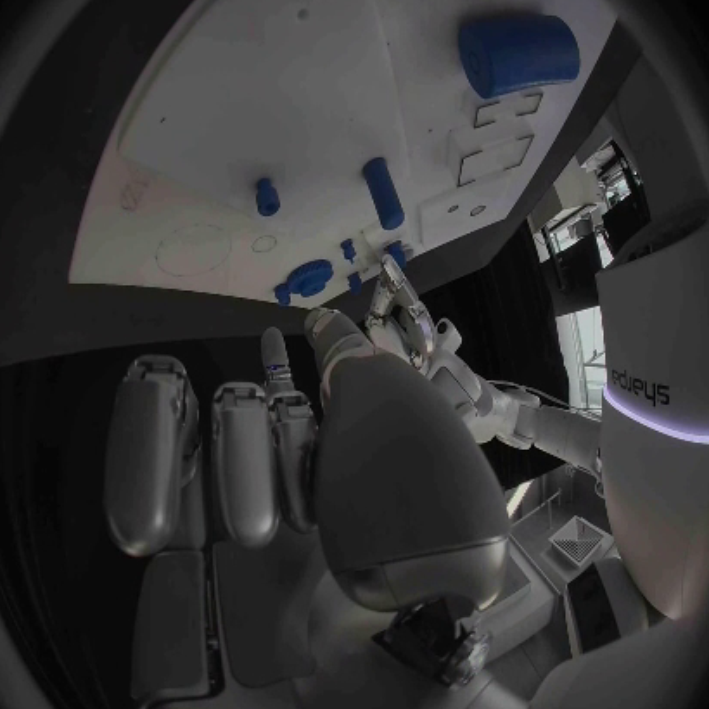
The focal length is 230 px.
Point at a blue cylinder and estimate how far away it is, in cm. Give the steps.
Location: (376, 172)
Edges: (372, 161), (396, 228)
Span in pixels = √((396 - 372)² + (228 - 161)²) = 71 px
True span ≈ 4.0 cm
Distance from the camera = focal length · true span / span in pixels = 230 · 4.0 / 71 = 13.0 cm
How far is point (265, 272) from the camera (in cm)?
24.4
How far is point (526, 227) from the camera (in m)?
1.09
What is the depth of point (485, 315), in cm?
132.8
